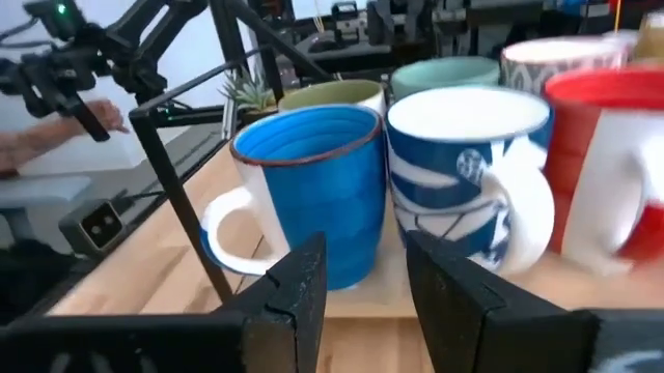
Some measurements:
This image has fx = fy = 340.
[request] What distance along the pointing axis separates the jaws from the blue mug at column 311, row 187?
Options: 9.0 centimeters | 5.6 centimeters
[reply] 5.6 centimeters
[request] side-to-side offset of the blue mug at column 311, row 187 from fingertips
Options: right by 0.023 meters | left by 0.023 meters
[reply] left by 0.023 meters
